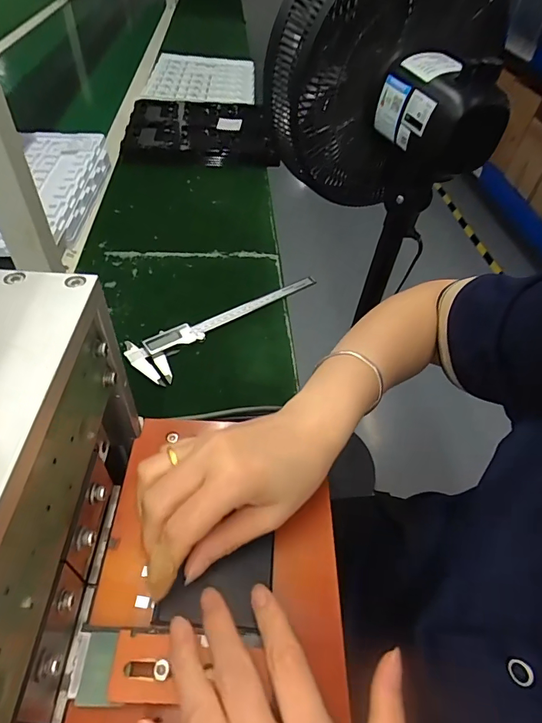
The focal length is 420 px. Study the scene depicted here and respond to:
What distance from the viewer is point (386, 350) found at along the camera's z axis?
36.8 cm

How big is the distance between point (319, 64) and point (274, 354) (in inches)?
14.71

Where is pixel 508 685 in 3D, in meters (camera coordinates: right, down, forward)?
(0.122, 0.166, 0.217)

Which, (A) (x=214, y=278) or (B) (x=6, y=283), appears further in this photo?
(A) (x=214, y=278)

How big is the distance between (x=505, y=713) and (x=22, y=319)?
0.303 meters

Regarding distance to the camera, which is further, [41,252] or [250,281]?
[250,281]

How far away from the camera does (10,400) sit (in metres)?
0.165

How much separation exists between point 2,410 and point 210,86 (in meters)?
1.270

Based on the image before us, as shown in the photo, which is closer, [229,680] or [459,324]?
[229,680]

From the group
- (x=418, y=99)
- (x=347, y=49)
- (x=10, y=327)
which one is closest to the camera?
(x=10, y=327)

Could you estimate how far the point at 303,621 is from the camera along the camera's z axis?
0.238 m

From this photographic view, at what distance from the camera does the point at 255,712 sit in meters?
0.183

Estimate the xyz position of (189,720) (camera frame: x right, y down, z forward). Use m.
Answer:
(-0.035, 0.153, 0.181)

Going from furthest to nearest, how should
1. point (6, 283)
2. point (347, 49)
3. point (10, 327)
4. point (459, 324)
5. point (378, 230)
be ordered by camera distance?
point (378, 230), point (347, 49), point (459, 324), point (6, 283), point (10, 327)

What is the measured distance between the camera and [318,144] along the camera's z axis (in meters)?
0.589

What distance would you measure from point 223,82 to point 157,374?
1081 millimetres

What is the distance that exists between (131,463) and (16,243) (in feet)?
1.135

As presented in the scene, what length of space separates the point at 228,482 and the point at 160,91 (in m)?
1.184

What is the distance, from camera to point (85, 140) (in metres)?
0.781

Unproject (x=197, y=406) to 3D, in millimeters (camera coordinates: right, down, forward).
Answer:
(-77, 48, 448)

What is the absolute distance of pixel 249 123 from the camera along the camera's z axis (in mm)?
948

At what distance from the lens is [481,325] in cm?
33.0

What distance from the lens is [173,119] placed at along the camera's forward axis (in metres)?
0.934
